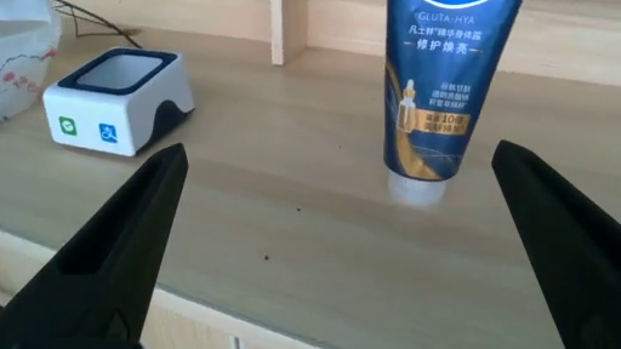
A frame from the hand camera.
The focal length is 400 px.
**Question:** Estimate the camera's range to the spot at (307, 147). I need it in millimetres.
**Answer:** 370 millimetres.

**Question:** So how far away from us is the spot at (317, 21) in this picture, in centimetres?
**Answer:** 59.5 centimetres.

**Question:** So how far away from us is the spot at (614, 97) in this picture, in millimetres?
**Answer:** 463 millimetres.

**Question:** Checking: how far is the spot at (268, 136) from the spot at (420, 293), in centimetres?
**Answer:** 21.6 centimetres.

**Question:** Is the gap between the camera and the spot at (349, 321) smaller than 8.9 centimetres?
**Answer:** Nope.

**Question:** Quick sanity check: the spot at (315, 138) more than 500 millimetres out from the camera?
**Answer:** Nope.

